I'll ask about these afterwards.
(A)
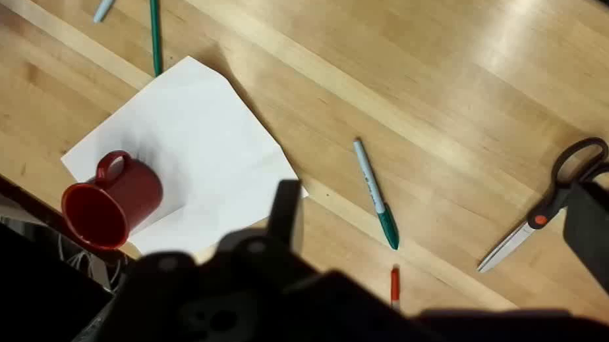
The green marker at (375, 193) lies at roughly 53.4 centimeters from the camera.
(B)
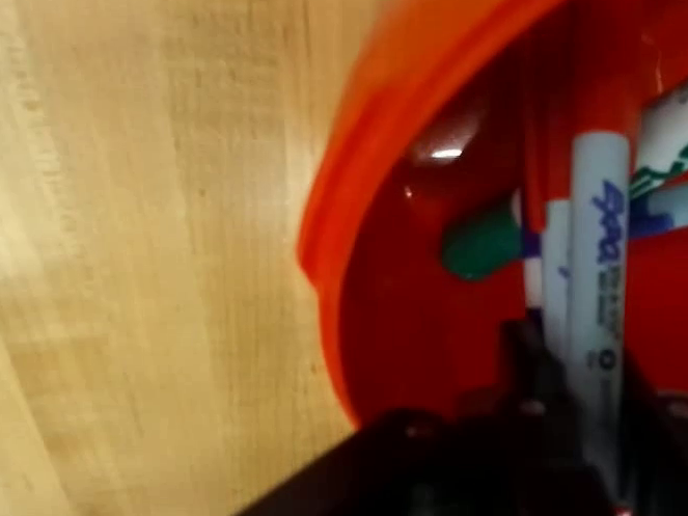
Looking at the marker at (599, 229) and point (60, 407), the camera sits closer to the marker at (599, 229).
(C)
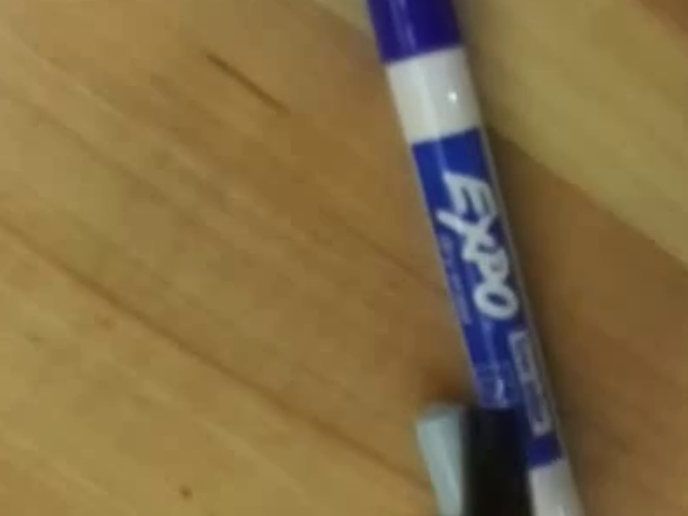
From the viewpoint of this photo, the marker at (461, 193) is 17.7 centimeters away.
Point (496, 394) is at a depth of 17.9 centimeters.
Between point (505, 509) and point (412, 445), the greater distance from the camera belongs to point (412, 445).
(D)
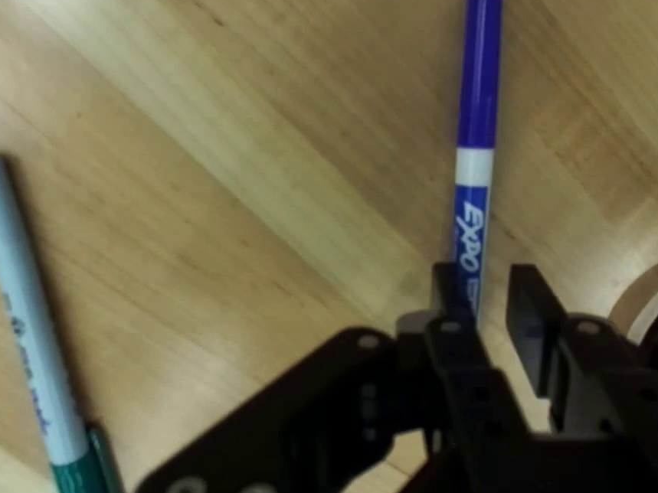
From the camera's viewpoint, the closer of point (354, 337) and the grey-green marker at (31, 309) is point (354, 337).
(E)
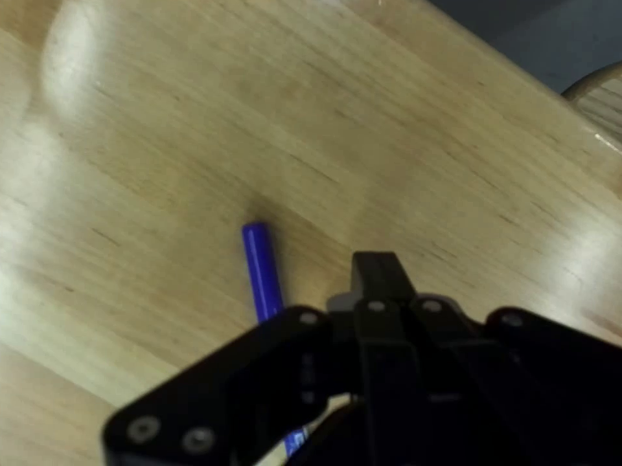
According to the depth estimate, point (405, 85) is 18.9 centimeters from the camera.
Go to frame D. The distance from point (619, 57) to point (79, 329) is 18.5 centimeters.
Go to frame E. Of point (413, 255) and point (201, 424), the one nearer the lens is point (201, 424).
